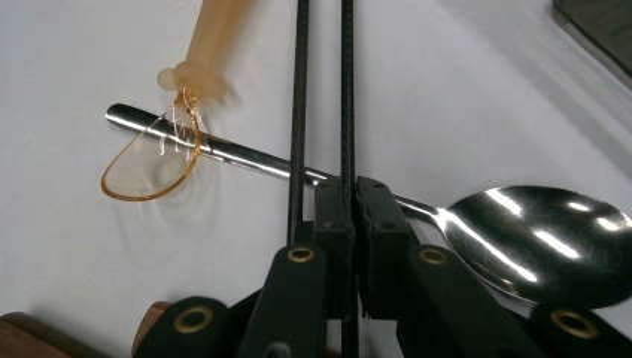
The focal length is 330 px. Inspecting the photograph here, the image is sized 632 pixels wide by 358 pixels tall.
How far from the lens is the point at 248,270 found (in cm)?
10.6

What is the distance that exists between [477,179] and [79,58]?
175mm

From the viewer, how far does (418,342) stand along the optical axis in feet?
0.205

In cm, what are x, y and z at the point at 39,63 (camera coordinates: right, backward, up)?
(-12.5, -14.5, 5.2)

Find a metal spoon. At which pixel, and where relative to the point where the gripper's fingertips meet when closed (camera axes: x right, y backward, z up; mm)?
(522,239), offset (54, 15, -12)

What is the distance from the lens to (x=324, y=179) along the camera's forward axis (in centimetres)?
9.8

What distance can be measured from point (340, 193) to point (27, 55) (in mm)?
162

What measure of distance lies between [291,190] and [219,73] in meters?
0.062

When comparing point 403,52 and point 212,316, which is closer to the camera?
point 212,316

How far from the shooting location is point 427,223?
0.361 ft

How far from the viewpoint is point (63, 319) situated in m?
0.102

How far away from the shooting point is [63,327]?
101mm

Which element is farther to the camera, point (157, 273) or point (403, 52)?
point (403, 52)

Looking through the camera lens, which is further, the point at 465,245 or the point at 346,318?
the point at 465,245

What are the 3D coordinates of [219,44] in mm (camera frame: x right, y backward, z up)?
(-40, -136, 57)

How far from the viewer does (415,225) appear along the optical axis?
0.111m

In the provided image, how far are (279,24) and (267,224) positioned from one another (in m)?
0.093

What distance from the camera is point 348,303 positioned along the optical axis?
3.13 inches
